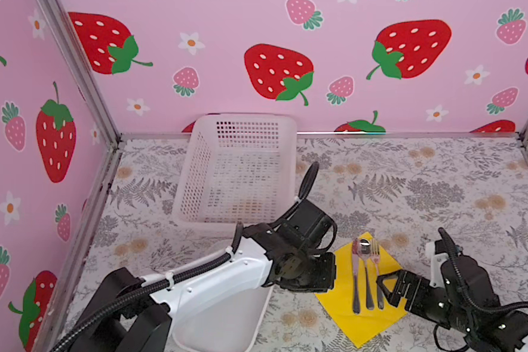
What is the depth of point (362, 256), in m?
0.98
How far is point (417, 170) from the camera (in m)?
1.17
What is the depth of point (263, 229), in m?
0.65
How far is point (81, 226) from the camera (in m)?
1.11
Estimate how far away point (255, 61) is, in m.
1.10
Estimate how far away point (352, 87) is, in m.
1.16
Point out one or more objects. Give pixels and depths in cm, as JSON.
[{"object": "white perforated plastic basket", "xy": [236, 167], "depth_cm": 117.0}]
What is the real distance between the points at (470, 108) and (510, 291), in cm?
52.5
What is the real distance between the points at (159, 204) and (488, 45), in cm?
90.6
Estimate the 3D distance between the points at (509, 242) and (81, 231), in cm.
104.7
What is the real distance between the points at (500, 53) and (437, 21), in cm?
19.4
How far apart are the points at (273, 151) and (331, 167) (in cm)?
16.3
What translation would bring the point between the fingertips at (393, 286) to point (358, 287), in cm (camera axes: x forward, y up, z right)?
8.7, -2.4, -5.8
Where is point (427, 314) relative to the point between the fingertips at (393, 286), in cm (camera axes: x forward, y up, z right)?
-10.7, -2.2, 3.6
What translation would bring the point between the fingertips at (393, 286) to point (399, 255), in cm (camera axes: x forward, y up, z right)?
13.7, 3.7, 4.4
